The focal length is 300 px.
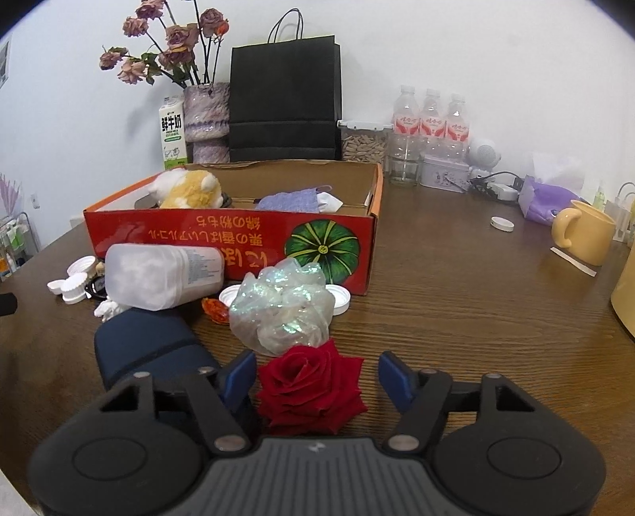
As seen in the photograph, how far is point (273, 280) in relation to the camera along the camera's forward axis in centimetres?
17.6

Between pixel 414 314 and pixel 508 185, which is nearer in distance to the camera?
pixel 414 314

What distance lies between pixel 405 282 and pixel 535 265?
0.649 feet

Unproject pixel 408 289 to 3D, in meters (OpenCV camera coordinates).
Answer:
(0.081, 0.002, 0.258)

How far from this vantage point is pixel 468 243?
0.34m

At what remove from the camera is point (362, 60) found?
1.810 feet

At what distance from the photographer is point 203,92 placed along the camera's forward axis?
21.62 inches

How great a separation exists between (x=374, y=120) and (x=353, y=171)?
0.35 m

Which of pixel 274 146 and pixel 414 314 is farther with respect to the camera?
pixel 274 146

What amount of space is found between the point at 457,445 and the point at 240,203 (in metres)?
0.46

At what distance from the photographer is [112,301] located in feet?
0.64

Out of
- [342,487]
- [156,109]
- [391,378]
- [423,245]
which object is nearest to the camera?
[342,487]

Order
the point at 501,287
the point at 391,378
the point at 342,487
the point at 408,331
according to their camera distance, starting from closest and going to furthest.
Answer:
the point at 342,487
the point at 391,378
the point at 408,331
the point at 501,287

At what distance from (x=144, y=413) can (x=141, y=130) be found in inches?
40.20

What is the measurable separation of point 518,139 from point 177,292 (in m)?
0.81

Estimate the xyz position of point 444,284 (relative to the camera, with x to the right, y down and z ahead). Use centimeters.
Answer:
(12.0, -0.2, 26.3)

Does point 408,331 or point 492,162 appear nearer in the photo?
point 408,331

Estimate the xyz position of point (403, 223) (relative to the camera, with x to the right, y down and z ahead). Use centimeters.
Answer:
(11.6, -8.7, 38.8)

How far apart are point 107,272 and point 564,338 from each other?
0.38 metres

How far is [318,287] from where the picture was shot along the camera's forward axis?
177mm

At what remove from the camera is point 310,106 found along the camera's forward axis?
0.55 m

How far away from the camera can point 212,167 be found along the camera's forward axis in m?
0.44

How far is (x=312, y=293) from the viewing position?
0.563 feet
